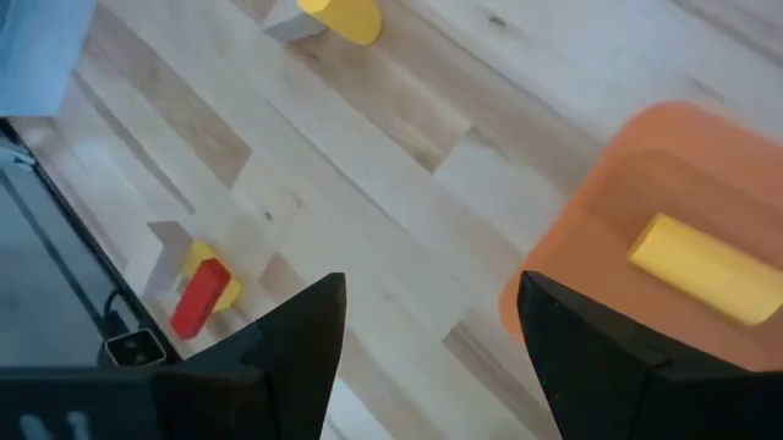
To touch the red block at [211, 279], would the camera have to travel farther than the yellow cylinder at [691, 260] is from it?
yes

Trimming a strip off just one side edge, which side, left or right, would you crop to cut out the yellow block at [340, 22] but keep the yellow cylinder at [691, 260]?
left

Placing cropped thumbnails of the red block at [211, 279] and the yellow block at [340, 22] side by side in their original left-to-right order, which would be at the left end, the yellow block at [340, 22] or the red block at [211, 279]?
the red block

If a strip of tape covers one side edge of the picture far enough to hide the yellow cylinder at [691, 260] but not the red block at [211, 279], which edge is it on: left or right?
right

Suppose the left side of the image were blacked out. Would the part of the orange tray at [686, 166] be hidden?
no

